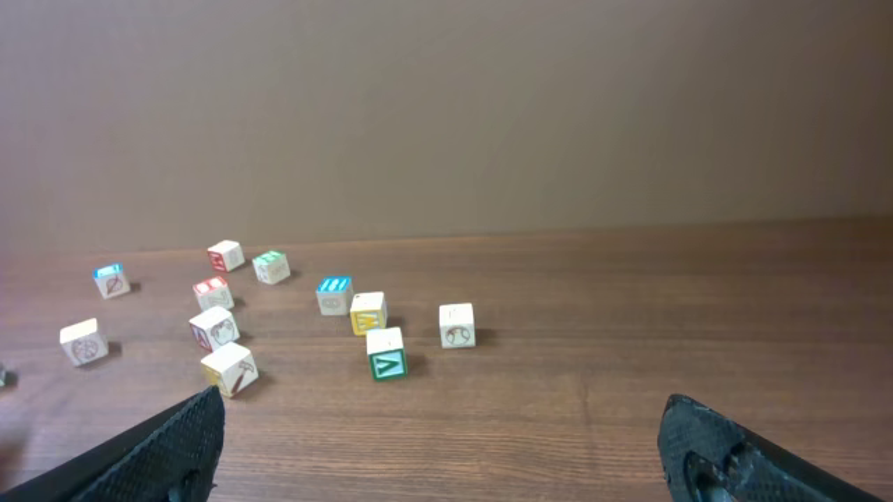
If the green-faced cube @ (385, 353) switched sides relative to the gripper, would it end up on the camera's left? Answer: no
To switch this shot from landscape to portrait, suppose you rotate it a quarter turn to the right, clockwise. Would the small wooden cube @ (230, 368) then sit above or below the green-faced cube @ (385, 353)? Answer: above
